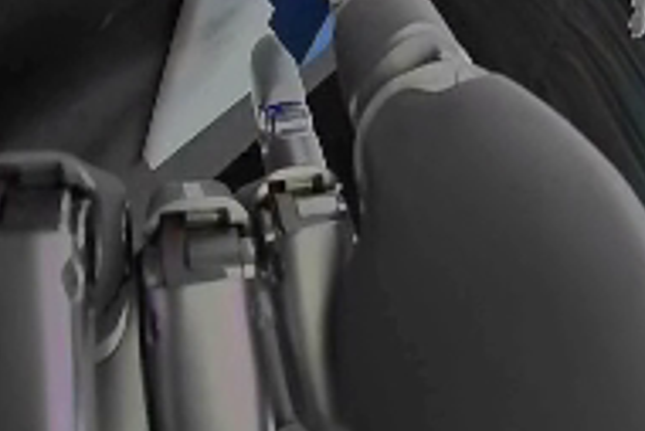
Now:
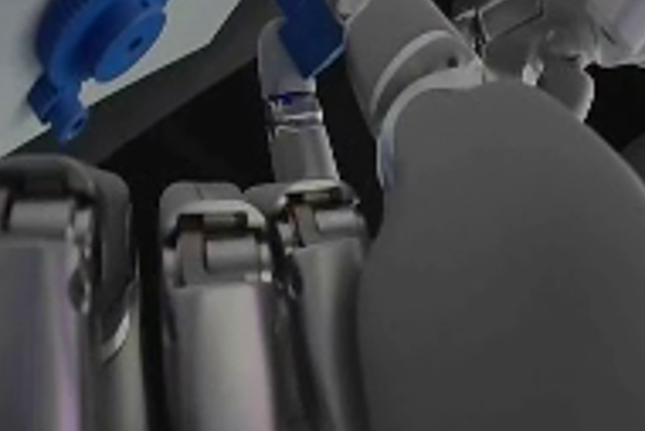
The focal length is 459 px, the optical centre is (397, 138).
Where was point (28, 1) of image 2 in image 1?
out of view
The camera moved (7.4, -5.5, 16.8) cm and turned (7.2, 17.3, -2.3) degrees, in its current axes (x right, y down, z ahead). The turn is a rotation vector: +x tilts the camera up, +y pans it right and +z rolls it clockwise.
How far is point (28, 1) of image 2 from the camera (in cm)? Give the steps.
In image 1: out of view, so can't triangulate
Estimated depth ≈ 11.5 cm
